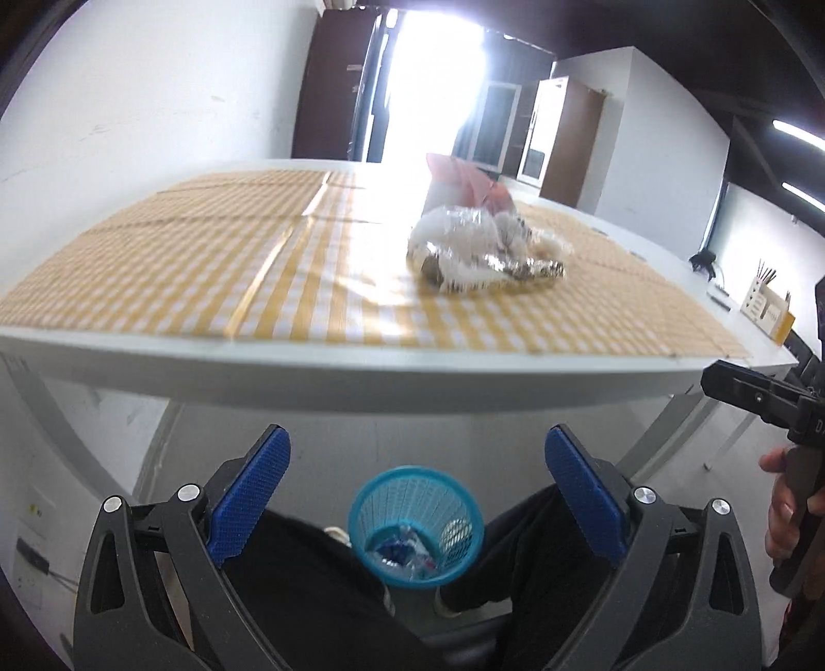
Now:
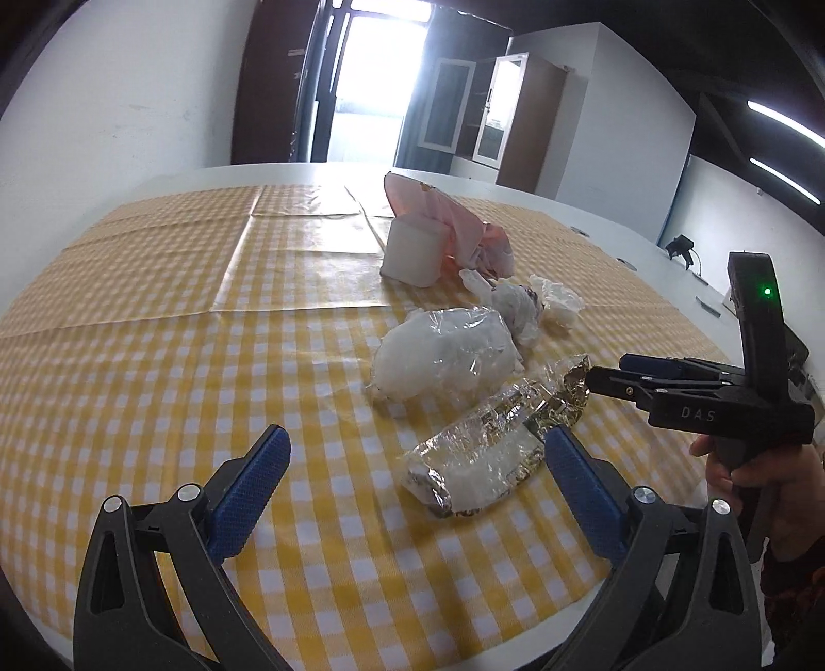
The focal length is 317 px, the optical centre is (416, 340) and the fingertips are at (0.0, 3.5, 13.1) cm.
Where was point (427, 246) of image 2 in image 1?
[453, 196]
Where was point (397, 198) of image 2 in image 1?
[434, 166]
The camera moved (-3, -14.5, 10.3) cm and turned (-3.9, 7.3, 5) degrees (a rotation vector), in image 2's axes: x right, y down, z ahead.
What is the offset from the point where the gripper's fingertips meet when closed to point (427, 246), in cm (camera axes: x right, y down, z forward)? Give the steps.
In image 1: (453, 196)
Lens distortion: too large to triangulate
Depth by eye ≈ 30.9 cm
Right of the camera ≈ 1.1 cm
Down from the camera ≈ -9.4 cm
From the fingertips = (right, down, depth) - fingertips = (1.1, -9.4, 30.9) - (0.0, 3.5, 13.1) = (1.1, -12.9, 17.8) cm
Between the fingers? no
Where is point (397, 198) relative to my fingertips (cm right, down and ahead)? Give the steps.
In image 1: (434, 166)
Lens distortion: too large to triangulate
Depth by eye ≈ 31.9 cm
Right of the camera ≈ -2.1 cm
Down from the camera ≈ -15.4 cm
From the fingertips = (right, down, depth) - fingertips = (-2.1, -15.4, 31.9) - (0.0, 3.5, 13.1) = (-2.1, -18.9, 18.8) cm
Between the fingers? no
